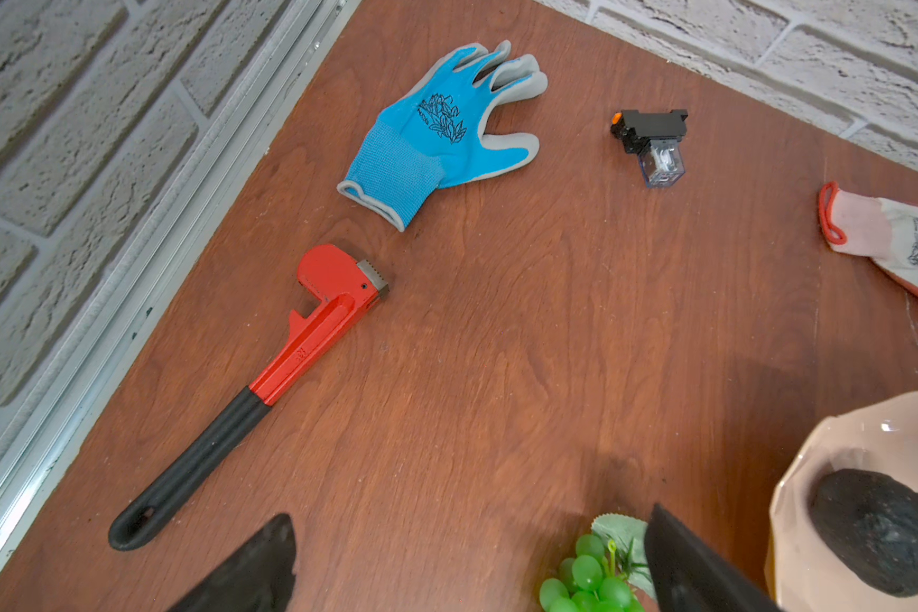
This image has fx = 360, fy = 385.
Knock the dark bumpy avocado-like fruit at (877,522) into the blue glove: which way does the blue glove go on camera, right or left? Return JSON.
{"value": "left"}

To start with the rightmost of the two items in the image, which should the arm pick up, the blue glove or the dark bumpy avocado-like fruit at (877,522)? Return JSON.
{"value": "the dark bumpy avocado-like fruit"}

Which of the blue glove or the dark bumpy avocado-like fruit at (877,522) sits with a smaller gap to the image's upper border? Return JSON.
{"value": "the blue glove"}

